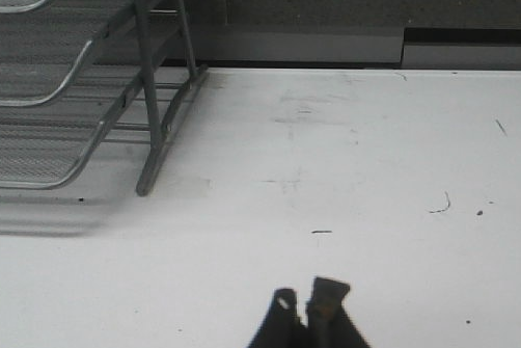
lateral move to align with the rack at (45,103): Left 17.1 cm.
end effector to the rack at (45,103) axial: 23.9 cm.
